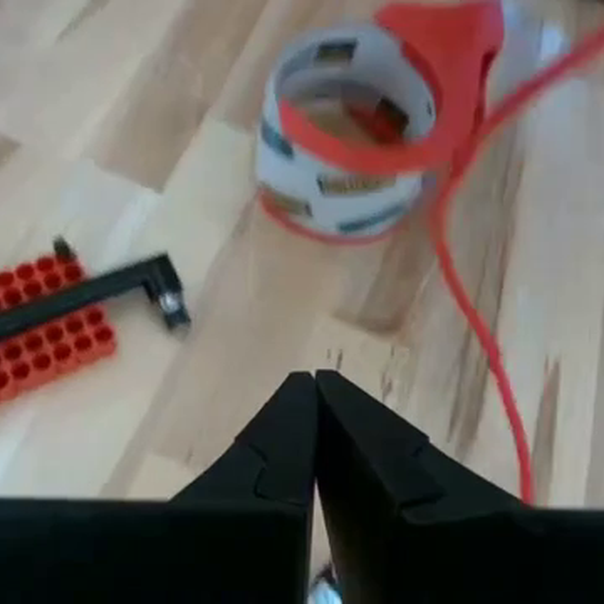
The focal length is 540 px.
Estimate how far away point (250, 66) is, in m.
0.293
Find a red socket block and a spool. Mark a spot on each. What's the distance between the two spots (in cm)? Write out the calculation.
Red socket block: pixel (41, 354), depth ≈ 20.0 cm
Spool: pixel (395, 67), depth ≈ 24.8 cm
Difference in the image plane ≈ 19.2 cm
Depth difference = 24.8 - 20.0 = 4.8 cm
Distance = √(difference in the image plane² + depth difference²) = √(19.2² + 4.8²) = 19.8 cm
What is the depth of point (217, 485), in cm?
6.2
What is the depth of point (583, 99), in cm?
32.1
